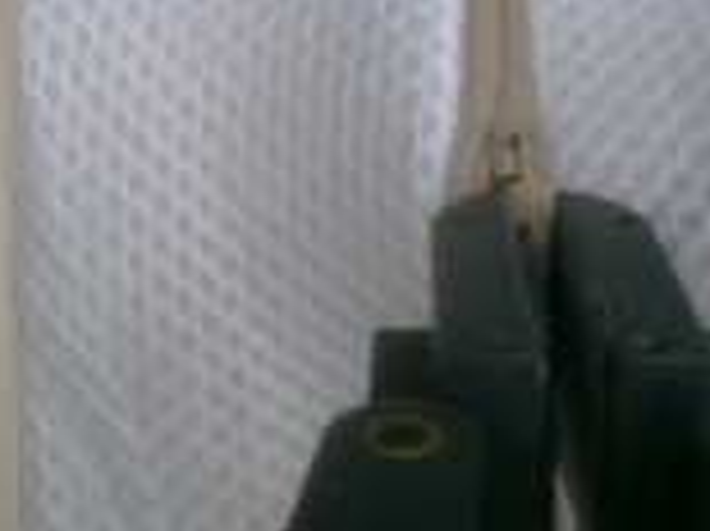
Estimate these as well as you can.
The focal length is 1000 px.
Pixel (332, 368) and pixel (80, 189): distance, in cm?
Between pixel (332, 368) and pixel (80, 189), the distance is 4.2 centimetres.

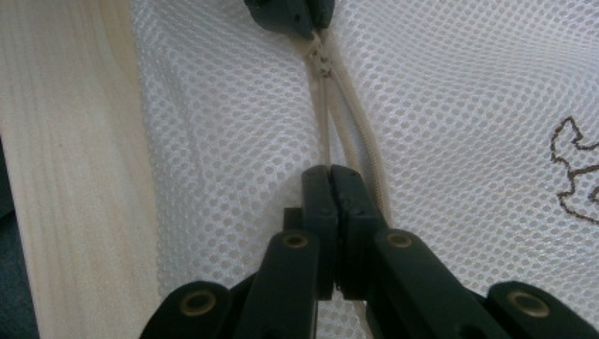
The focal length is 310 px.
Pixel (468, 297) and pixel (353, 226): distance, in cm?
Between pixel (468, 297) and pixel (353, 226), the distance is 2.8 centimetres.

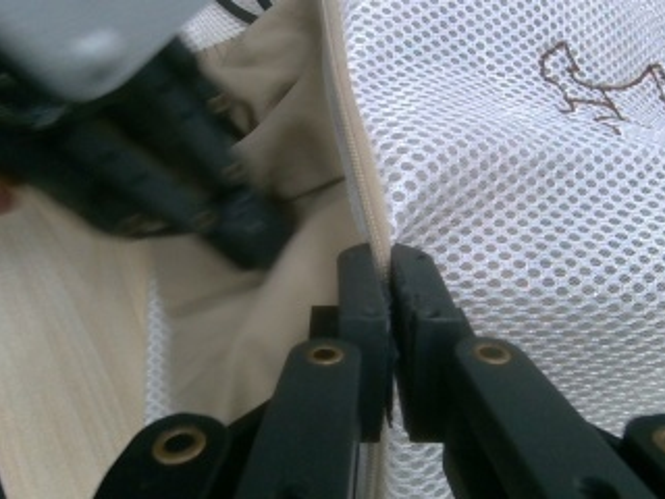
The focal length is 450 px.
Pixel (107, 265) and pixel (80, 354): distance, in cm?
Between pixel (107, 265) and pixel (80, 354), the distance is 4.2 centimetres.

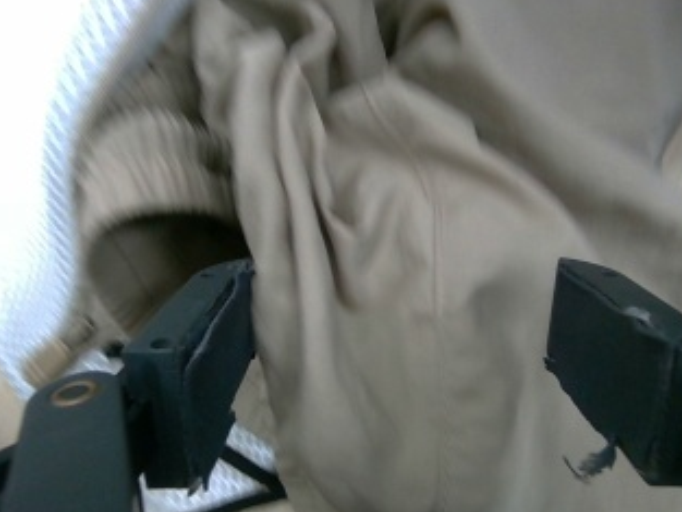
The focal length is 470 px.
Pixel (650, 382) and pixel (672, 171): distance, in cm?
Between pixel (650, 382) and pixel (672, 171), the distance is 23.2 centimetres.

